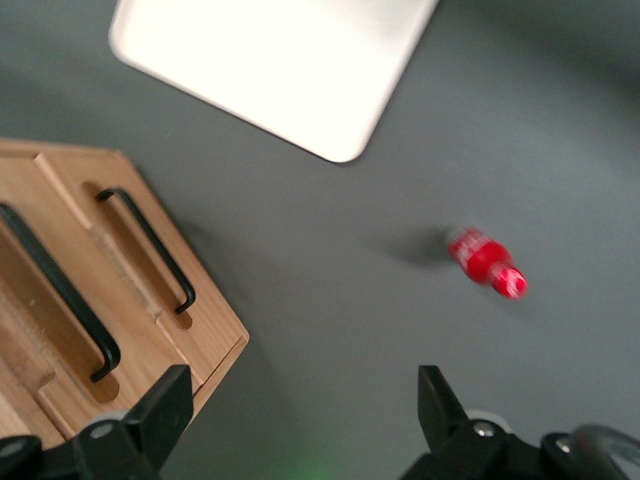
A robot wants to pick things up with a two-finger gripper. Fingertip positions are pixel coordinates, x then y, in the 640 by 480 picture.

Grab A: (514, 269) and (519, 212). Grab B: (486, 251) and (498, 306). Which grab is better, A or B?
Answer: B

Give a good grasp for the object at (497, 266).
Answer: [[479, 294], [519, 253]]

